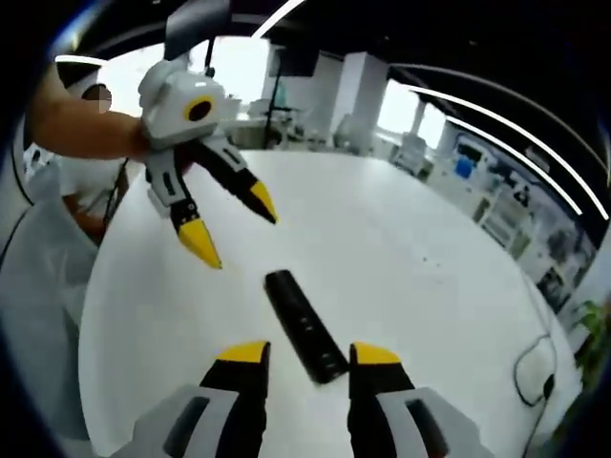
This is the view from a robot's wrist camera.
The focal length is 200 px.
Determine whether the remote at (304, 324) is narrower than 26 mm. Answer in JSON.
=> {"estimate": false}
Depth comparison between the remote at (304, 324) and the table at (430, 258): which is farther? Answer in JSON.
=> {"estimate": "table"}
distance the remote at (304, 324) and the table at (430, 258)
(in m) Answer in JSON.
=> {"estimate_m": 0.318}
